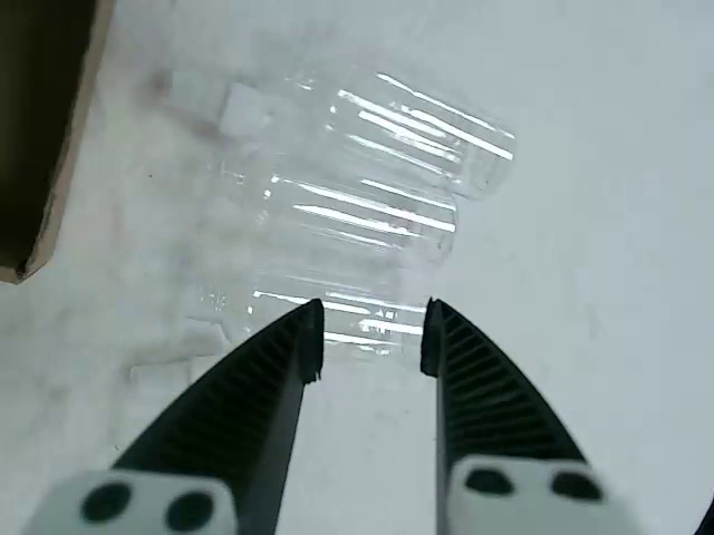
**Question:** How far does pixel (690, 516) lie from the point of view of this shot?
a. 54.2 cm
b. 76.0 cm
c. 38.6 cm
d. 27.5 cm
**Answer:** c

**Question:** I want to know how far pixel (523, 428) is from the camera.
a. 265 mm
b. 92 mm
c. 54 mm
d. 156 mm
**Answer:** b

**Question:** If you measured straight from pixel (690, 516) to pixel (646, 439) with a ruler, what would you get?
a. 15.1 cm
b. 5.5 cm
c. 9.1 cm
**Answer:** c

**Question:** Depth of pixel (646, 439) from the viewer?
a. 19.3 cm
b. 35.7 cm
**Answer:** b

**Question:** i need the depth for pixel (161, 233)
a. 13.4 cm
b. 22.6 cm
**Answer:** b

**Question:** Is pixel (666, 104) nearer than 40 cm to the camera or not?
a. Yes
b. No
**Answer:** a

